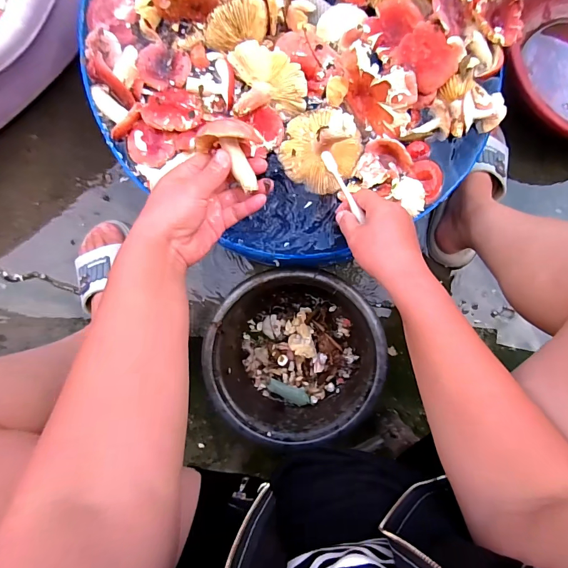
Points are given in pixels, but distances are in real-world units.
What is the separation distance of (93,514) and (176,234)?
0.23 meters

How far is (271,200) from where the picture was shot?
50.8cm

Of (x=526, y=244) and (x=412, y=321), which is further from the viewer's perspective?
(x=526, y=244)

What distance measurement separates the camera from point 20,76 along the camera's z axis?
651 millimetres

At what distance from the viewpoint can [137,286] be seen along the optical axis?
13.61 inches

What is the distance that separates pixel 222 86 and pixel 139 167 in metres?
0.15

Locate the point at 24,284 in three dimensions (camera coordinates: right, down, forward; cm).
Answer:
(-46.6, 0.3, 74.8)

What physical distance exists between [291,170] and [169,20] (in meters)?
0.25

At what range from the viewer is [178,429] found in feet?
1.05

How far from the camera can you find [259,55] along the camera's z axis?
1.590 ft

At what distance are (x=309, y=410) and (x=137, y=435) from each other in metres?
0.41

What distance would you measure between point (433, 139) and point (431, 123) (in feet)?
0.07

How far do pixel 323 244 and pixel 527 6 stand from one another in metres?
0.64

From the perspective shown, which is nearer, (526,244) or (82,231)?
(526,244)

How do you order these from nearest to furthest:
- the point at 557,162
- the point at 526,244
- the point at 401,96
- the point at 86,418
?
the point at 86,418, the point at 526,244, the point at 401,96, the point at 557,162

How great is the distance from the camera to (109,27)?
529 millimetres

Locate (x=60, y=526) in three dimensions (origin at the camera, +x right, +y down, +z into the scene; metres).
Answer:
(-0.130, 0.145, 0.235)

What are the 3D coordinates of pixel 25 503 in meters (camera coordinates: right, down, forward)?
(-0.158, 0.139, 0.250)

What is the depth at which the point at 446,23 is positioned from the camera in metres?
0.47

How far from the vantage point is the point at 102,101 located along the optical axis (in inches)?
20.60

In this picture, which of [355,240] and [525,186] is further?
[525,186]

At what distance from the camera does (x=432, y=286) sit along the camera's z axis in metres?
0.34

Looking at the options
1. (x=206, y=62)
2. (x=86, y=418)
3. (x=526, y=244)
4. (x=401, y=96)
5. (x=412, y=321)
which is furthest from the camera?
(x=206, y=62)
